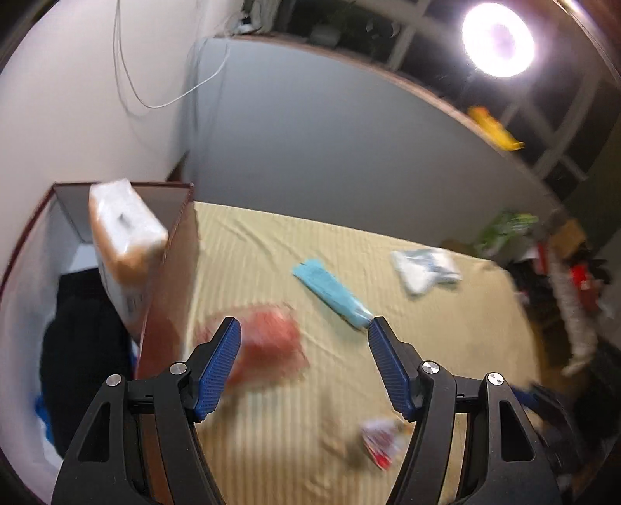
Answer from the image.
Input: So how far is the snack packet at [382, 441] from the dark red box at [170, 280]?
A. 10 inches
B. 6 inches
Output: A
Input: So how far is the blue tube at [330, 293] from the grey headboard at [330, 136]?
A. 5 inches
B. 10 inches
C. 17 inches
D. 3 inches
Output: C
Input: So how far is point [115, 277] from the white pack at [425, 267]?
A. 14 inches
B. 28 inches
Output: A
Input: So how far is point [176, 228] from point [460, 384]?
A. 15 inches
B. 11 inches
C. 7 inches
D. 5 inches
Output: C
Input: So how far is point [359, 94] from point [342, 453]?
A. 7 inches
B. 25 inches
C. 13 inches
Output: B
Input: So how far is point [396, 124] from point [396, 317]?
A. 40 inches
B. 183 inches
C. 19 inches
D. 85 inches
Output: C
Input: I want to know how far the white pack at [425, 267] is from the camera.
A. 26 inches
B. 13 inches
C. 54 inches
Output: B
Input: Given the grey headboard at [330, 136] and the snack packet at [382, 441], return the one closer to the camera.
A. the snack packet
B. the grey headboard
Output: A
